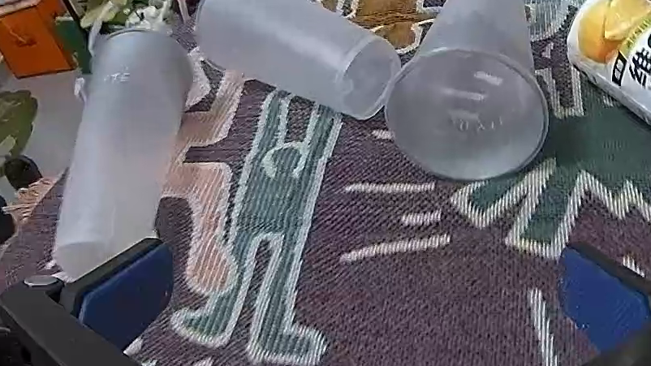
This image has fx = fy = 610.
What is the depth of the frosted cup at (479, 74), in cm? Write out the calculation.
Real size: about 7.5 cm
Opposite edges: (389, 96), (533, 62)
Size in the image = sqrt((533 - 389)^2 + (96 - 62)^2) = 148 px
Depth = focal length * real size / size in the image = 610 * 7.5 / 148 = 30.9 cm
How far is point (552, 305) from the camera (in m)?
0.259
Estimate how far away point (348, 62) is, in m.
0.366
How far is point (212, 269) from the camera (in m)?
0.337
